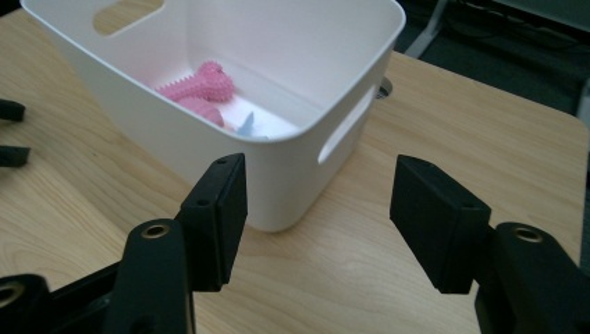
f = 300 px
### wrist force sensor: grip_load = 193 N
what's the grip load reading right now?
The grip load reads 193 N.

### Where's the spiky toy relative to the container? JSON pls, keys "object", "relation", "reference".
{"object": "spiky toy", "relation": "in", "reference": "container"}

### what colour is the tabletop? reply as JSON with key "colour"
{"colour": "light brown"}

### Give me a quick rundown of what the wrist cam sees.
A white plastic bin with cutout handles sits on a light wood-grain table, with a pink spiky toy and a small light blue item inside. Black gripper fingers are open in the foreground, and the area past the table is dark.

### What is the depth value of the toy located at (x=198, y=86)? Report lengths in mm.
341 millimetres

